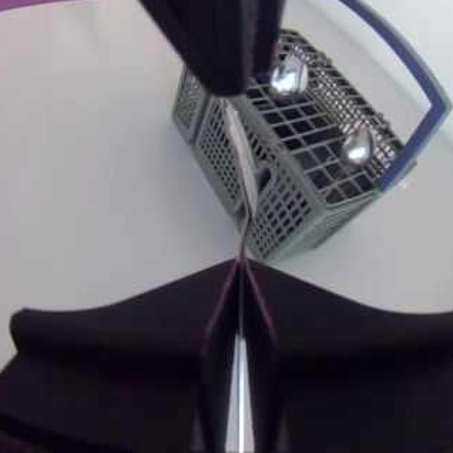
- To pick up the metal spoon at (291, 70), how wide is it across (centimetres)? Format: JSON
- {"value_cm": 3}
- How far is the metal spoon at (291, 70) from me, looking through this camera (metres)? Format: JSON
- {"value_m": 0.26}
